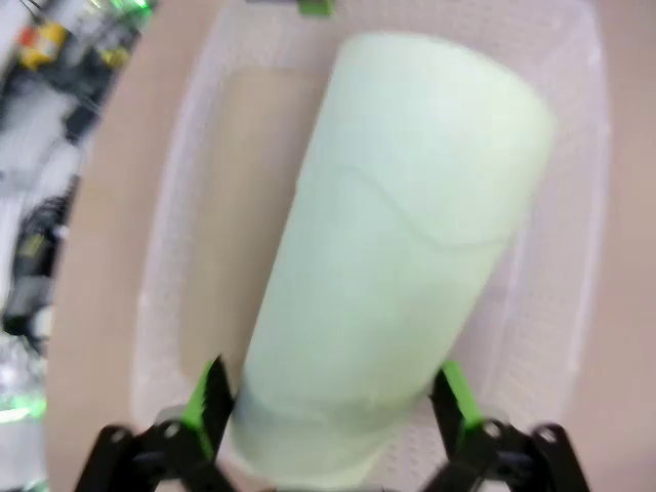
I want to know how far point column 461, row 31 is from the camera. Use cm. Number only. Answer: 24.5
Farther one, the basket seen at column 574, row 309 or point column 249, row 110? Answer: basket seen at column 574, row 309
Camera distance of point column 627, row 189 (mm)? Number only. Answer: 215
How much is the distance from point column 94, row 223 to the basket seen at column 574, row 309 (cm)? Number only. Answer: 37.4
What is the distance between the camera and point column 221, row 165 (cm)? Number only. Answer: 14.8
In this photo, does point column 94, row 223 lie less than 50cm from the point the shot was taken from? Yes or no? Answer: yes
